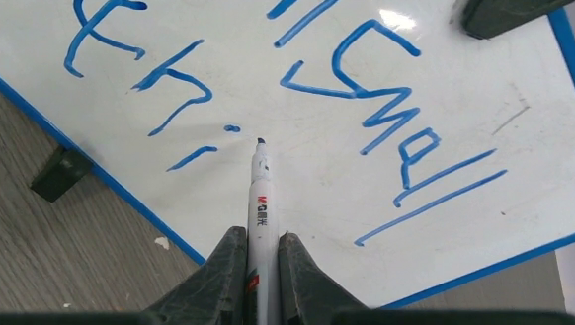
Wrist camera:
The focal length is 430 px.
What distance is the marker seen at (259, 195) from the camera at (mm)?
About 147 mm from the camera.

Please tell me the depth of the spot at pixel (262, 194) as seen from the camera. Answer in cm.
That's 14.7 cm.

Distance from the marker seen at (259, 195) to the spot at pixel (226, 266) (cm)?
Roughly 4.5 cm in a straight line.

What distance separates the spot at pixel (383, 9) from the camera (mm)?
168 mm.

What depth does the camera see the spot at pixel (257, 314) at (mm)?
It's about 102 mm away.

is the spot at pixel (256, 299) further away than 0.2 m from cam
No

